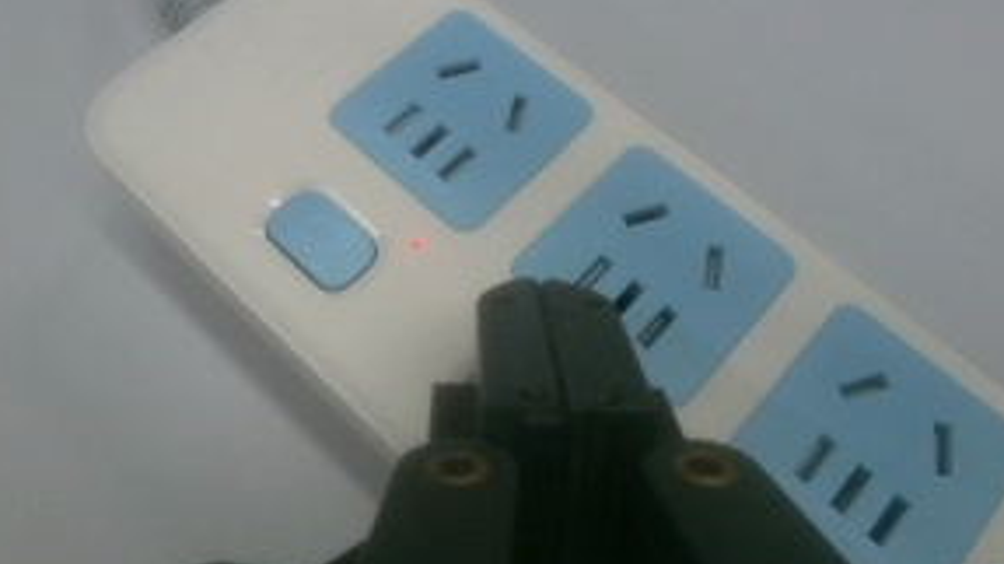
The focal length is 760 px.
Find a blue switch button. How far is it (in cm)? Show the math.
Pixel: (316, 232)
Opposite edges: (296, 265), (345, 215)
Apparent span = sqrt((345 - 296)**2 + (265 - 215)**2) = 70 px
True span ~ 1.1 cm
Distance = focal length * true span / apparent span = 760 * 1.1 / 70 = 11.9 cm
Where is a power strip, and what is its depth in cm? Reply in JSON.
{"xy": [372, 155], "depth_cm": 12.8}
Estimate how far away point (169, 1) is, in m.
0.155
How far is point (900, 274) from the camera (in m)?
0.156
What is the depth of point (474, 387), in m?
0.086
